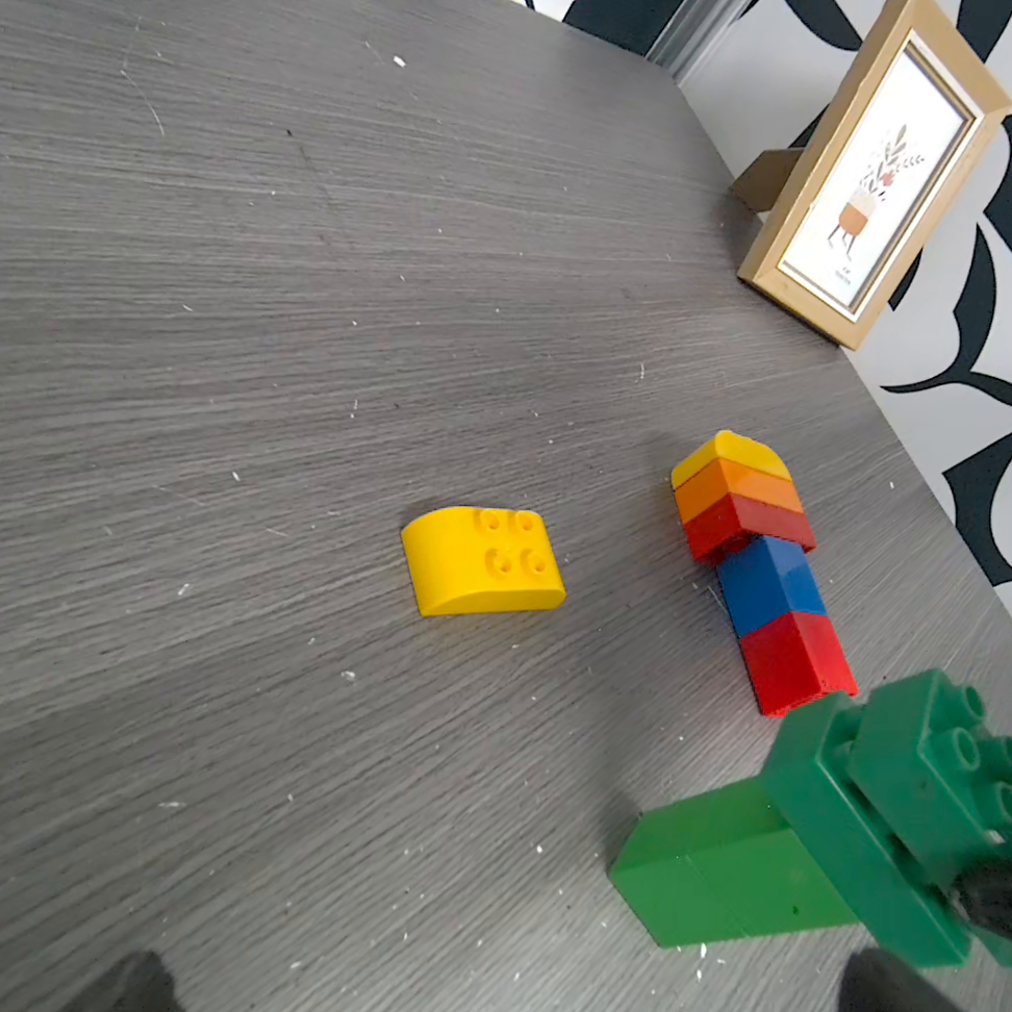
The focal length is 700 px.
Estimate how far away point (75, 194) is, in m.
0.23
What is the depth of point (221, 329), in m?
0.25
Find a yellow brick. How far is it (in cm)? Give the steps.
Location: (479, 552)
Endpoints: (480, 508), (486, 611)
Apparent span = √((486 - 480)² + (611 - 508)²) = 103 px
Actual span ≈ 3.5 cm
Distance from the camera = focal length · actual span / apparent span = 700 · 3.5 / 103 = 23.8 cm
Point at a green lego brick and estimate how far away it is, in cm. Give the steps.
Location: (937, 773)
Endpoints: (889, 825), (1004, 737)
Apparent span = √((1004 - 889)² + (825 - 737)²) = 145 px
Actual span ≈ 3.5 cm
Distance from the camera = focal length · actual span / apparent span = 700 · 3.5 / 145 = 16.9 cm
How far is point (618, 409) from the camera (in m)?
0.38
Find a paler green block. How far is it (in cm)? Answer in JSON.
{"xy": [715, 873], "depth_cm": 20.9}
